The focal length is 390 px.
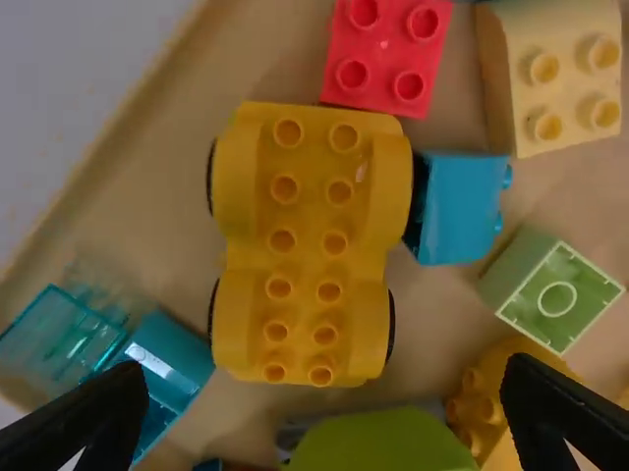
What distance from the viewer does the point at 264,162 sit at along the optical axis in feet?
0.383

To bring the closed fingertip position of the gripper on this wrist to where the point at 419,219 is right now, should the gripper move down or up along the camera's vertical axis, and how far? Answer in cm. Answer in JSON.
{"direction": "up", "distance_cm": 4.1}

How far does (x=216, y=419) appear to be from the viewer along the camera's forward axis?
17.4 centimetres

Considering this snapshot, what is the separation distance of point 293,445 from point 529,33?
0.575ft

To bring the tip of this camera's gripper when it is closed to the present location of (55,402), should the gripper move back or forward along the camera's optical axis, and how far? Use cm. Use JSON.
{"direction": "back", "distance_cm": 2.5}

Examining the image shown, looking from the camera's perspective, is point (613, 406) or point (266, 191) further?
point (266, 191)

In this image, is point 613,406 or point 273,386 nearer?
point 613,406

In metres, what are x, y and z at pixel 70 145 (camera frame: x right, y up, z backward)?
(-0.091, 0.034, -0.137)

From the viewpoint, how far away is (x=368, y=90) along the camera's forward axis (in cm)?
11.4

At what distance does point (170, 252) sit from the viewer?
0.150m

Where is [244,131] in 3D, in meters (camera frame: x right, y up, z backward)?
(-0.023, 0.031, -0.112)

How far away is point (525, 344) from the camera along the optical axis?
0.155 m

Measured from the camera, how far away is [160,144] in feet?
0.453

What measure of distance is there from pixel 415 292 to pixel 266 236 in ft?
0.224

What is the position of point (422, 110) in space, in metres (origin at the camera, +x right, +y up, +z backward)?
(0.030, 0.039, -0.116)

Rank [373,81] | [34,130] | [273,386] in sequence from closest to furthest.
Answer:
1. [373,81]
2. [34,130]
3. [273,386]

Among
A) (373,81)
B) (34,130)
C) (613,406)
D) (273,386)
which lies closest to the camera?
(613,406)

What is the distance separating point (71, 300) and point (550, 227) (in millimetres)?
186

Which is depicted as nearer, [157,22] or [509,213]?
[157,22]

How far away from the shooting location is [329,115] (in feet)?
0.380

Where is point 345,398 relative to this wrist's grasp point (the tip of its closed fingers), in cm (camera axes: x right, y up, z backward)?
(1.0, -3.7, -7.7)

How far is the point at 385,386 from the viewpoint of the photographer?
0.169 m

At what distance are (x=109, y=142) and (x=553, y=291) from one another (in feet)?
0.546

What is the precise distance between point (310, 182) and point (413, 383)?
0.105 meters

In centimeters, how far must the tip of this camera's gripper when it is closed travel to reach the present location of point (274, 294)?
4.1

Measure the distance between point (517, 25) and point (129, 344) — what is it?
0.167m

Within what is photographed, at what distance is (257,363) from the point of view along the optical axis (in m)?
0.134
